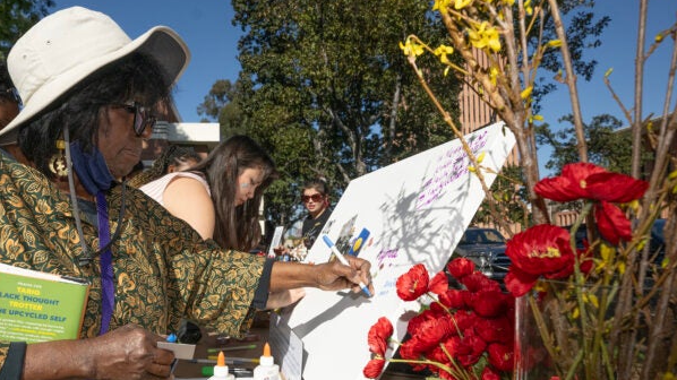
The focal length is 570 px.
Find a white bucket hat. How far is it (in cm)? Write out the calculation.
Position in the image: (77, 59)
Endpoints: (11, 77), (174, 32)
Apparent size = √((174 - 11)² + (77 - 32)²) = 169 px
Real size ≈ 28.0 cm
Distance = focal length × real size / apparent size = 570 × 28.0 / 169 = 94.4 cm
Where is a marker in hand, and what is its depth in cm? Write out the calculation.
Position in the image: (343, 261)
Endpoints: (323, 235), (371, 296)
Apparent size = √((371 - 323)² + (296 - 235)²) = 78 px
Real size ≈ 15.0 cm
Distance = focal length × real size / apparent size = 570 × 15.0 / 78 = 109.6 cm
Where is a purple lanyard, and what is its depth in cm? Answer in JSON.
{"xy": [105, 321], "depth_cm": 83.8}
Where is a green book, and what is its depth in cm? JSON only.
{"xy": [24, 321], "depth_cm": 76.0}
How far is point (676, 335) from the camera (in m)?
0.48
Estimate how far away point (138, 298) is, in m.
0.89
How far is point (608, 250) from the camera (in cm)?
49.9
